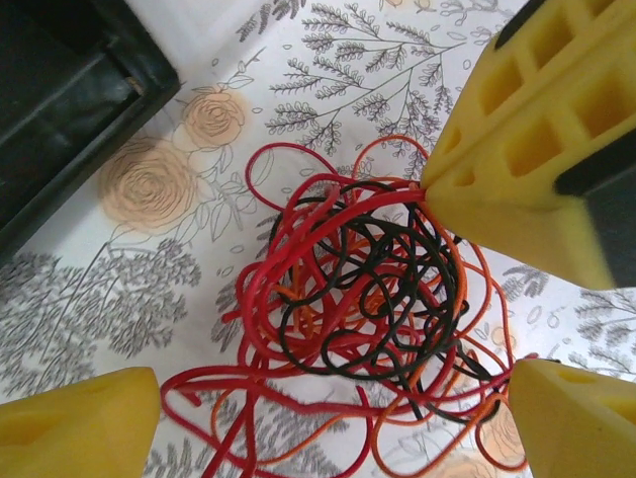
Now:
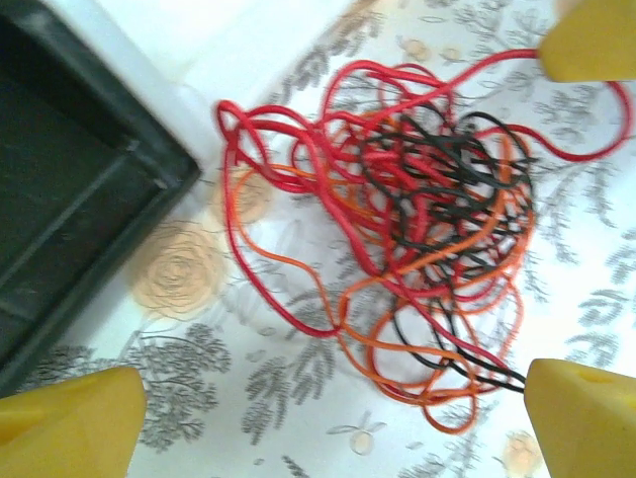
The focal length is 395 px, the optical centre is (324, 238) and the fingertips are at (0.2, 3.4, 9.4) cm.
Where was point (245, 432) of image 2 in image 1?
[213, 341]
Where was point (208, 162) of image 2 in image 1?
[187, 75]
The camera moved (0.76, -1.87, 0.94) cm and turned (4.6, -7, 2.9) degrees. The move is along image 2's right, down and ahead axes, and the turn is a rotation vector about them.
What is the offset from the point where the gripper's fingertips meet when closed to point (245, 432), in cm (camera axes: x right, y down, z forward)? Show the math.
Match in image 1: (213, 341)
Lens distortion: small
With the camera's turn undone = (213, 341) rotated by (-4.6, 7, -2.9) degrees = (268, 377)
Parallax in y = 377 − 432 = -55 px
Pixels from centre = 377 − 238 = 139 px
Depth = (focal length × move down − pixels from centre × move ahead) ÷ parallax = (395 × (-1.87) − 139 × 0.94) ÷ (-55) = (-738.65 − 130.66) ÷ (-55) = -869.31 ÷ (-55) = 15.8 cm
Right of the camera = (x − centre x) × depth ÷ focal length = (245 − 324) × 15.8 ÷ 395 = -3.2 cm
Down from the camera = (y − centre y) × depth ÷ focal length = (432 − 238) × 15.8 ÷ 395 = 7.8 cm
From the fingertips = (right, down, depth) − fingertips = (-3.2, 7.8, 15.8) − (0.2, 3.4, 9.4) = (-3.4, 4.4, 6.4) cm
Between the fingers? no
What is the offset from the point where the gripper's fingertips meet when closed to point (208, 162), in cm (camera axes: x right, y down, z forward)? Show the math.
Match in image 1: (187, 75)
Lens distortion: small
With the camera's turn undone = (187, 75) rotated by (-4.6, 7, -2.9) degrees = (235, 121)
Parallax in y = 121 − 162 = -41 px
Pixels from centre = 121 − 238 = -117 px
Depth = (focal length × move down − pixels from centre × move ahead) ÷ parallax = (395 × (-1.87) − (-117) × 0.94) ÷ (-41) = (-738.65 − (-109.98)) ÷ (-41) = -628.67 ÷ (-41) = 15.3 cm
Right of the camera = (x − centre x) × depth ÷ focal length = (208 − 324) × 15.3 ÷ 395 = -4.5 cm
Down from the camera = (y − centre y) × depth ÷ focal length = (162 − 238) × 15.3 ÷ 395 = -2.9 cm
From the fingertips = (right, down, depth) − fingertips = (-4.5, -2.9, 15.3) − (0.2, 3.4, 9.4) = (-4.7, -6.3, 5.9) cm
Between the fingers? no
